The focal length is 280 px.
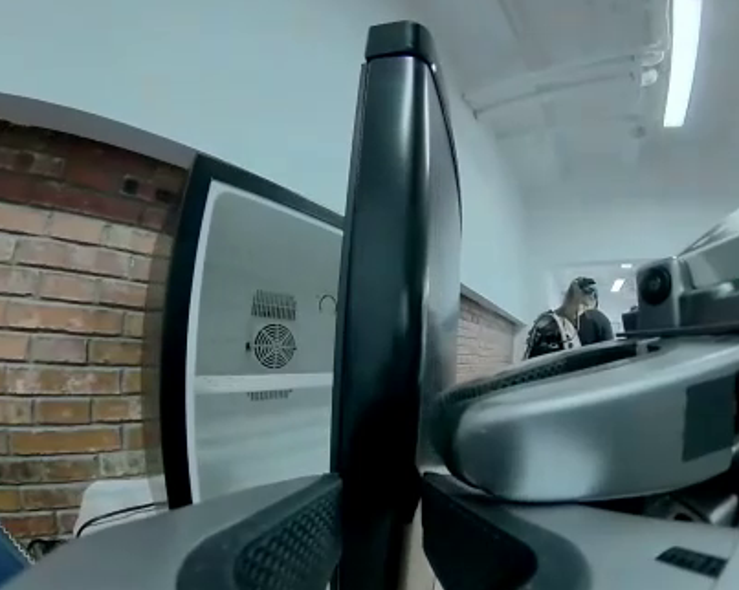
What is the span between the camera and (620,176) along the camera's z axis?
85.79 inches

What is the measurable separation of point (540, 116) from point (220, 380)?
281.0cm

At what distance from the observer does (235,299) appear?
44.1cm

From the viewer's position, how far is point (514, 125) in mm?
2135

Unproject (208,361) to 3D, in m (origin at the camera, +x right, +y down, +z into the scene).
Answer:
(-0.261, 0.101, 0.403)

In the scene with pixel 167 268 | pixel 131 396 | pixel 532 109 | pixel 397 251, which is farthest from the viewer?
pixel 532 109

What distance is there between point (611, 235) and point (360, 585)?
11.104 ft

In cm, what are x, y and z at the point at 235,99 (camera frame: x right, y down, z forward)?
(-30.7, -46.0, 55.8)

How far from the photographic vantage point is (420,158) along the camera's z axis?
11.8cm

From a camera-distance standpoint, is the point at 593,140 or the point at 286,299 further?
the point at 593,140

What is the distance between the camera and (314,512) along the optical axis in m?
0.073

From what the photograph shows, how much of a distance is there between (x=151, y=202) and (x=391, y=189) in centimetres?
67.0

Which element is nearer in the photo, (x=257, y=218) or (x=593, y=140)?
(x=257, y=218)

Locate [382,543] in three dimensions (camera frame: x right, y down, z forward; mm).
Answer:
(4, 100, 85)

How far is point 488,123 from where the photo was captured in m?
2.100

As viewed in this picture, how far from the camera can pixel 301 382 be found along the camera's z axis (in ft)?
1.719

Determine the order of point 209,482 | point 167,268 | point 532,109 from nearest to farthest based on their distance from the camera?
point 167,268 < point 209,482 < point 532,109

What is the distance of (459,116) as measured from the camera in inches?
63.83

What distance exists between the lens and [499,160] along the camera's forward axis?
7.310ft

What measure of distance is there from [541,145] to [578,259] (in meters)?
1.202

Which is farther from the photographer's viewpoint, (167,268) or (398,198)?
(167,268)

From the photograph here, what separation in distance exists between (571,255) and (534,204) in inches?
27.62

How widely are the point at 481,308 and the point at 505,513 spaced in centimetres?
210.5
